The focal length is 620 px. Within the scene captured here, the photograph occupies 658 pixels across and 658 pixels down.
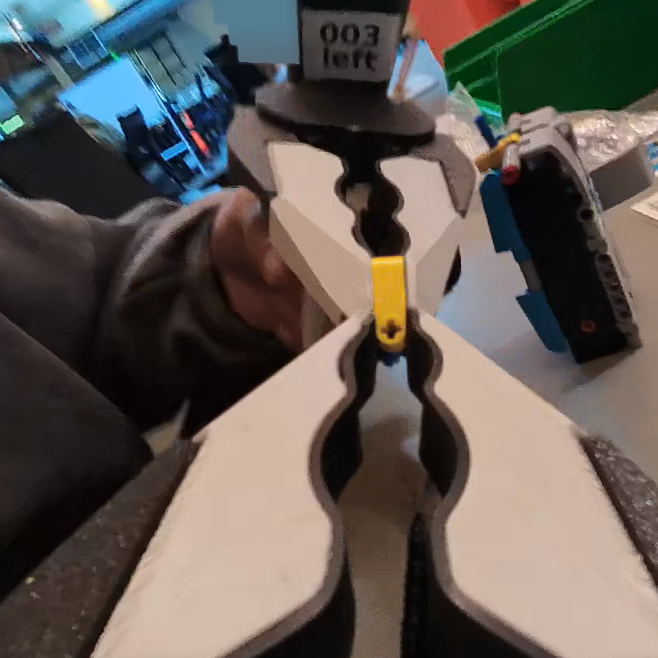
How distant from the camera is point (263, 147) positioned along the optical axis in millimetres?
224

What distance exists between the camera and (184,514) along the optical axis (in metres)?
0.083

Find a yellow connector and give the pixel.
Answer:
(388, 295)

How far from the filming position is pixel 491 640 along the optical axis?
0.205 feet

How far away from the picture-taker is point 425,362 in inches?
4.63
